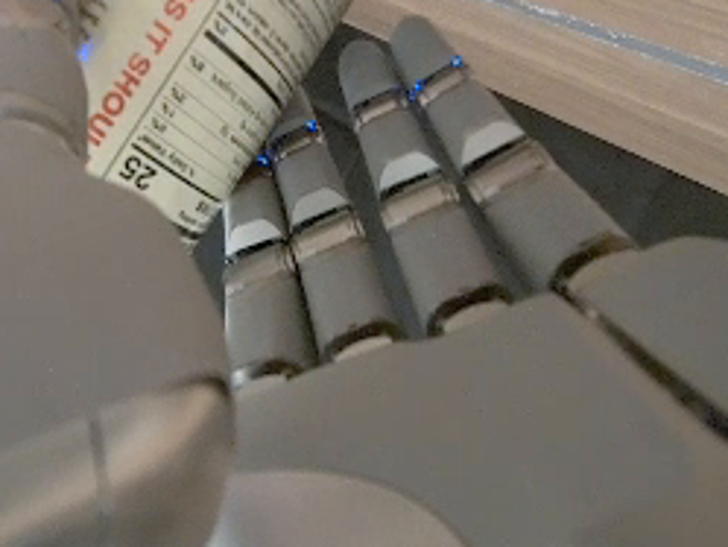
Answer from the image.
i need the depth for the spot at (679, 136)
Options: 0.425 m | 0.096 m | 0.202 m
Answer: 0.425 m
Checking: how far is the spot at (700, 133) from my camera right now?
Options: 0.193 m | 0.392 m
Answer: 0.392 m
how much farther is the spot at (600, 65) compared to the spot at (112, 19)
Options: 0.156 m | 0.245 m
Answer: 0.245 m
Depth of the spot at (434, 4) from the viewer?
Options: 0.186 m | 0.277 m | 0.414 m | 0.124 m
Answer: 0.414 m
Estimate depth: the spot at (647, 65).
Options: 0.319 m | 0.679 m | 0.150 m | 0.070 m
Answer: 0.319 m
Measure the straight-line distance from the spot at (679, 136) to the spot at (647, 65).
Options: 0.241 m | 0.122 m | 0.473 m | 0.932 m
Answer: 0.122 m
